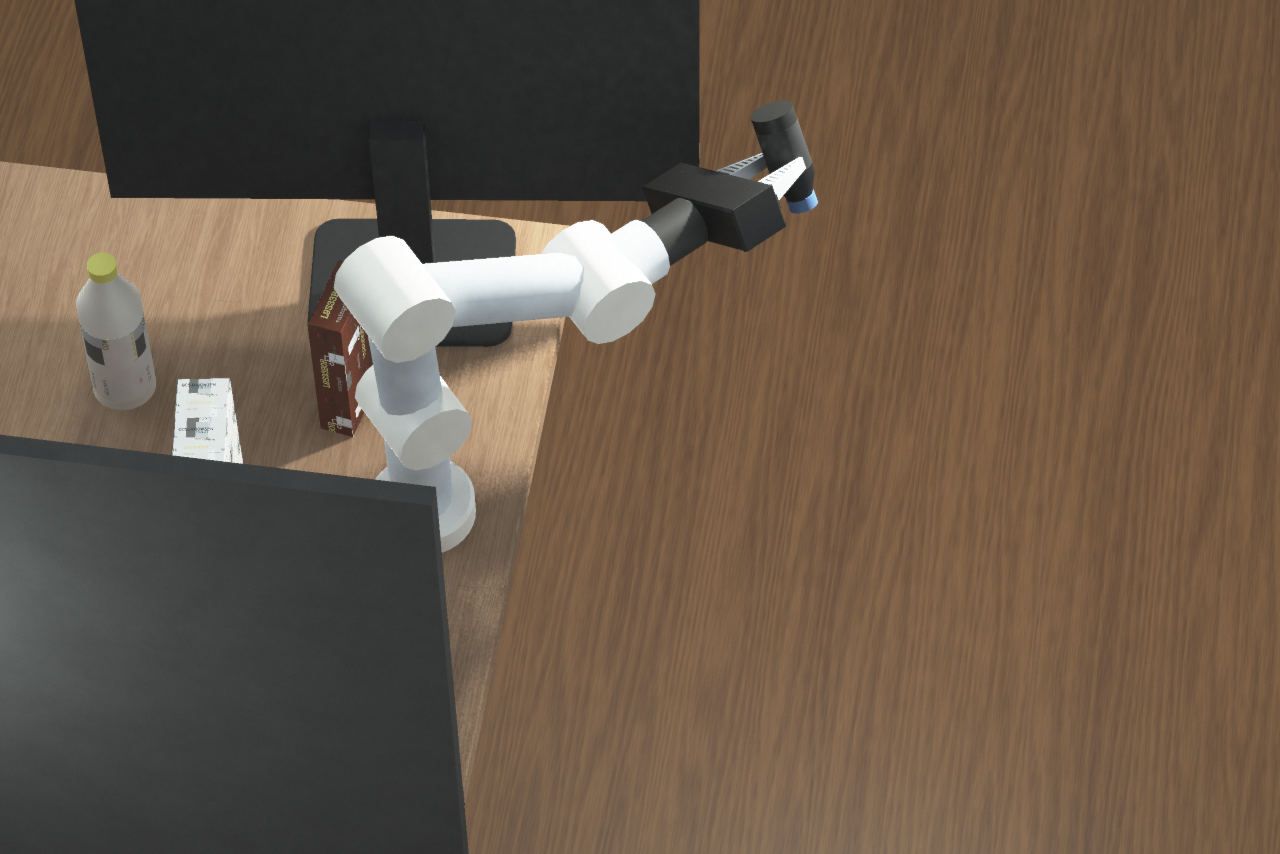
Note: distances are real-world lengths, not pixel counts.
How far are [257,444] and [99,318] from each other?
222mm

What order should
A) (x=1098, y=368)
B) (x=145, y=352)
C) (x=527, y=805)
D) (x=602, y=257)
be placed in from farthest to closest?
1. (x=1098, y=368)
2. (x=527, y=805)
3. (x=145, y=352)
4. (x=602, y=257)

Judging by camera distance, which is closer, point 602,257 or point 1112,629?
point 602,257

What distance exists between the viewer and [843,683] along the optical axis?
16.777 feet

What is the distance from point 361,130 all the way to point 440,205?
4.710 feet

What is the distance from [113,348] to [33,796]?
1.590 ft

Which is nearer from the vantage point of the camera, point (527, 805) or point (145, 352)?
point (145, 352)

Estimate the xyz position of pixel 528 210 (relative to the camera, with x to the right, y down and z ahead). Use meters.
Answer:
(-0.154, -0.300, 5.573)

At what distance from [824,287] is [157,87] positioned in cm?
158.7

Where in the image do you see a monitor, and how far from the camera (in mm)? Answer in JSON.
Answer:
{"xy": [394, 109], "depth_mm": 4116}

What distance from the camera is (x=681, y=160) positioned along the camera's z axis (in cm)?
417.4

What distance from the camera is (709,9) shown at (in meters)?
5.787

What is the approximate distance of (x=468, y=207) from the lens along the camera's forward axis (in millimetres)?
5577

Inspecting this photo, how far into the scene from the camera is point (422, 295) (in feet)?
12.559

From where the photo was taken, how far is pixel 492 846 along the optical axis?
16.337 feet

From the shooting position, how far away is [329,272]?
14.294 feet

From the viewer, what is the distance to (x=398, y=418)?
13.076 ft

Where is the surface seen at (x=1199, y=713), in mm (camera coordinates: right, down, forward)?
(707, 362, 5082)

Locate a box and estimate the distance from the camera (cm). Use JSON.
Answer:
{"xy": [337, 360], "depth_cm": 413.4}
